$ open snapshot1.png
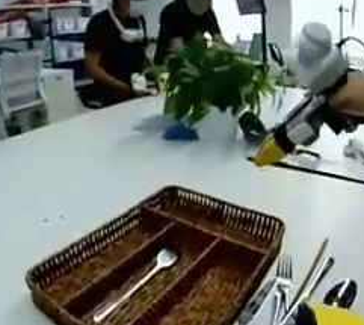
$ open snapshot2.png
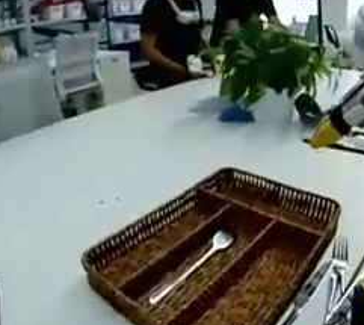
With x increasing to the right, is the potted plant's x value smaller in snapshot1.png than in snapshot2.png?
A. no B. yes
B

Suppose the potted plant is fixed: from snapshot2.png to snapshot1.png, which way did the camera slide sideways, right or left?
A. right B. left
A

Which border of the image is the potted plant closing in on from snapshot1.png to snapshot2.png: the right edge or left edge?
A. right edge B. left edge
A

